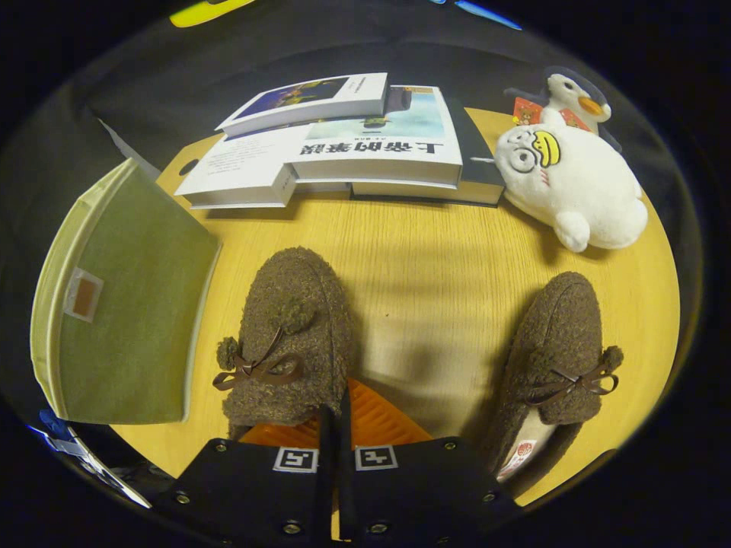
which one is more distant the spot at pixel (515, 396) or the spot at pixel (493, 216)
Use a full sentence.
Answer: Of the two, the spot at pixel (515, 396) and the spot at pixel (493, 216), the farther is the spot at pixel (493, 216).
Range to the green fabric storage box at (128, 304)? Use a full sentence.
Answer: The distance from the camera to the green fabric storage box at (128, 304) is 13.9 cm.
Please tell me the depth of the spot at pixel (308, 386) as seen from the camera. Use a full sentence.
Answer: Looking through the camera, the spot at pixel (308, 386) is about 10.3 cm away.
